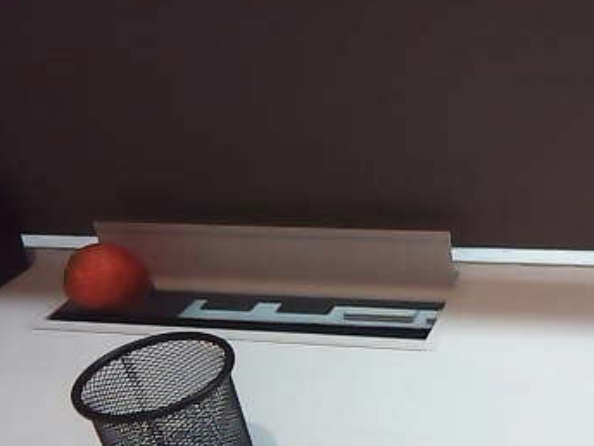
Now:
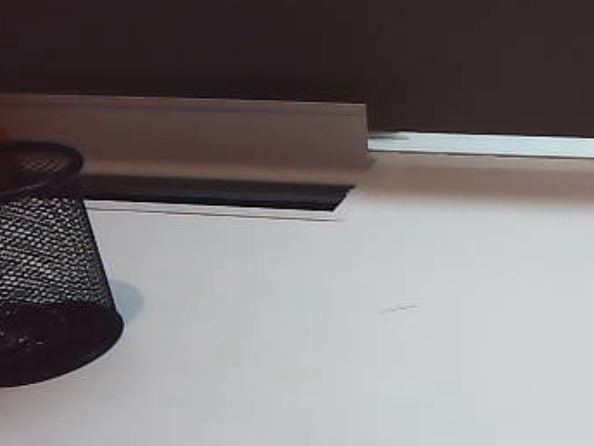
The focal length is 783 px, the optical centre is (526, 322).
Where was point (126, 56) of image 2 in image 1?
[242, 189]
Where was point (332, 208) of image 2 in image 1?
[425, 335]
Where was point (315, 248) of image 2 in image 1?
[412, 382]
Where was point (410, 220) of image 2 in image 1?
[492, 347]
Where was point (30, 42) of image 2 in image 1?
[159, 178]
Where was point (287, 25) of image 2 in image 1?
[381, 164]
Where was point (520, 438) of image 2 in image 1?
out of view
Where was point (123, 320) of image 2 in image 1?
out of view
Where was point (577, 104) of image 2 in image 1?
out of view
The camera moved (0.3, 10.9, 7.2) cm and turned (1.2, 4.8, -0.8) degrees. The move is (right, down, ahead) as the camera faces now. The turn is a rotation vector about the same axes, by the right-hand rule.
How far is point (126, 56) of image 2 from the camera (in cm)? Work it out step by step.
Same point in image 1: (242, 189)
Lens distortion: small
With the camera's turn undone = (242, 189) rotated by (-1.2, -4.8, 0.8) degrees = (168, 197)
Shift in y = 197 - 56 = 141 px
Pixels from centre = 197 - 322 = -125 px
Depth = (focal length × move down - pixels from centre × move ahead) / shift = (783 × 10.9 - (-125) × 7.2) / 141 = (8534.7 - (-900)) / 141 = 9434.7 / 141 = 66.9 cm
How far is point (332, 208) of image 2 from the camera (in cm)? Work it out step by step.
Same point in image 1: (425, 335)
Lens distortion: small
With the camera's turn undone = (425, 335) rotated by (-1.2, -4.8, 0.8) degrees = (357, 350)
Shift in y = 350 - 208 = 142 px
Pixels from centre = 350 - 322 = 28 px
Depth = (focal length × move down - pixels from centre × move ahead) / shift = (783 × 10.9 - 28 × 7.2) / 142 = (8534.7 - 201.6) / 142 = 8333.1 / 142 = 58.7 cm
